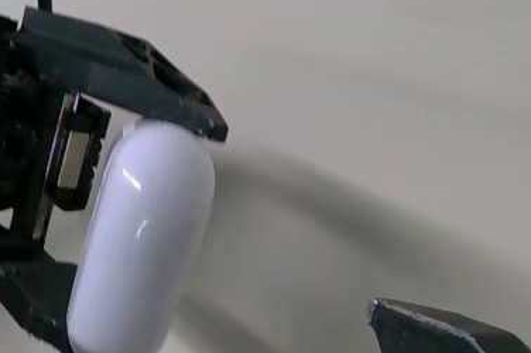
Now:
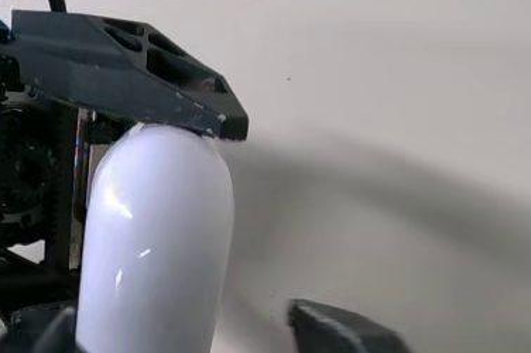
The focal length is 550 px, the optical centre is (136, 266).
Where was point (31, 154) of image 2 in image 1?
[18, 132]
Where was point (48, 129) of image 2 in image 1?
[37, 113]
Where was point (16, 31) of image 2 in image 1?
[29, 25]
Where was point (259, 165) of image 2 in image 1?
hidden
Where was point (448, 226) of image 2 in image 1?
[363, 236]
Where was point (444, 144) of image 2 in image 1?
[364, 169]
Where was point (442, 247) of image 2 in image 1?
[357, 253]
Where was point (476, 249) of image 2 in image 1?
[384, 255]
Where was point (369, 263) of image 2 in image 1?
[297, 262]
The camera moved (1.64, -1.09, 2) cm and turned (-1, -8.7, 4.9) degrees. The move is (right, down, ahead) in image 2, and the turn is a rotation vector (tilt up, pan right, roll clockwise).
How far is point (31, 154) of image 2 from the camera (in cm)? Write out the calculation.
In image 1: (18, 132)
Lens distortion: small
Without the rotation = (18, 132) rotated by (1, 8.7, -4.9) degrees = (92, 132)
Shift in x = 92 − 31 = 61 px
Pixels from centre = 92 − 136 = -44 px
Depth = (focal length × move right − pixels from centre × move ahead) / shift = (550 × 1.64 − (-44) × 2) / 61 = (902 − (-88)) / 61 = 990 / 61 = 16.2 cm
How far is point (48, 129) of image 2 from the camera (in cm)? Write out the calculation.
In image 1: (37, 113)
Lens distortion: small
Without the rotation = (37, 113) rotated by (1, 8.7, -4.9) degrees = (108, 111)
Shift in x = 108 − 48 = 60 px
Pixels from centre = 108 − 136 = -28 px
Depth = (focal length × move right − pixels from centre × move ahead) / shift = (550 × 1.64 − (-28) × 2) / 60 = (902 − (-56)) / 60 = 958 / 60 = 16.0 cm
